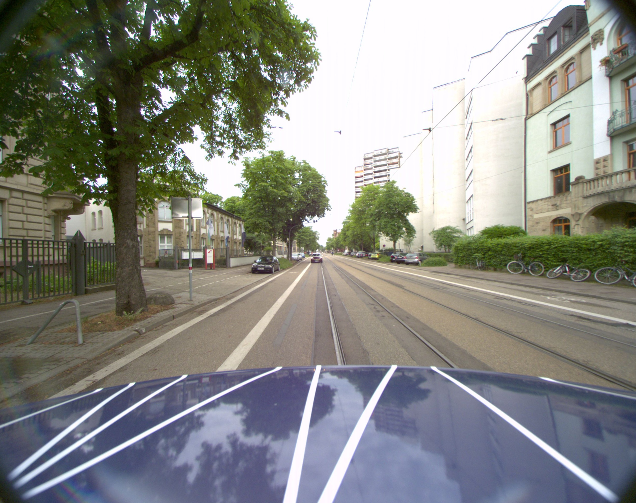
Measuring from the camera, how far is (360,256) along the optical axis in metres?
53.2

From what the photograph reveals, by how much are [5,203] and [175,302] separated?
418 inches

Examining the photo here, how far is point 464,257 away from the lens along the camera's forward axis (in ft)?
57.2

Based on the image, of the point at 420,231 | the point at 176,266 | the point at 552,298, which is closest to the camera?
the point at 552,298

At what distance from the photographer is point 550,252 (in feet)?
35.9

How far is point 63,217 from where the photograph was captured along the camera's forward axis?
44.2 ft

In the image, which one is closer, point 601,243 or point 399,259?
point 601,243

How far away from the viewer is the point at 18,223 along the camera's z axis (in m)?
10.7

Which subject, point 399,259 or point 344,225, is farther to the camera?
point 344,225

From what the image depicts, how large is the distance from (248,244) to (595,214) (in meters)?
47.7

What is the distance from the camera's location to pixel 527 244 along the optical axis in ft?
40.0

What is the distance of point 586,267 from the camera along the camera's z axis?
9475 millimetres

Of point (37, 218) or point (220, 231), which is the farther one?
point (220, 231)

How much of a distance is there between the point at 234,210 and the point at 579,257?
2030 inches

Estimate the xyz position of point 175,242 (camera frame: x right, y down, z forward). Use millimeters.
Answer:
(-14972, -1242, 23241)

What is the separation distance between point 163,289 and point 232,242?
28304 millimetres

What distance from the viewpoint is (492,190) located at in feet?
80.2

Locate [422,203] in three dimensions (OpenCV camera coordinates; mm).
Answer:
(21088, -10261, 45736)

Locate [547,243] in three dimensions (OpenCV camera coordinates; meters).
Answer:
(11.60, -0.54, 11.38)

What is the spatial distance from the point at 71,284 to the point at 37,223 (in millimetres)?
7161

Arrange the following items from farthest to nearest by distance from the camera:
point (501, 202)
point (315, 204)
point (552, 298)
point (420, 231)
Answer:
1. point (420, 231)
2. point (315, 204)
3. point (501, 202)
4. point (552, 298)

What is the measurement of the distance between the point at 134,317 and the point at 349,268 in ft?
59.0

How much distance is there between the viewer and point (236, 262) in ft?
75.5
